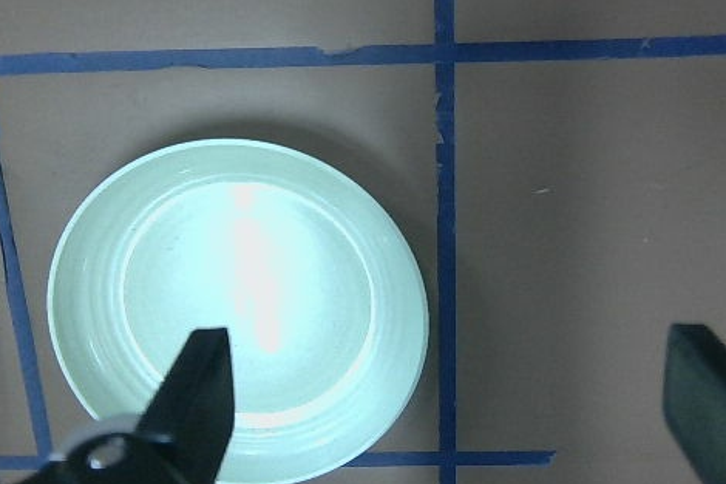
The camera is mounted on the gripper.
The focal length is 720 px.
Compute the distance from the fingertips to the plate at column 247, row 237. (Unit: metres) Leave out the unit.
0.241

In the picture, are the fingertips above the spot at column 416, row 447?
yes

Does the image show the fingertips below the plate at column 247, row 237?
yes

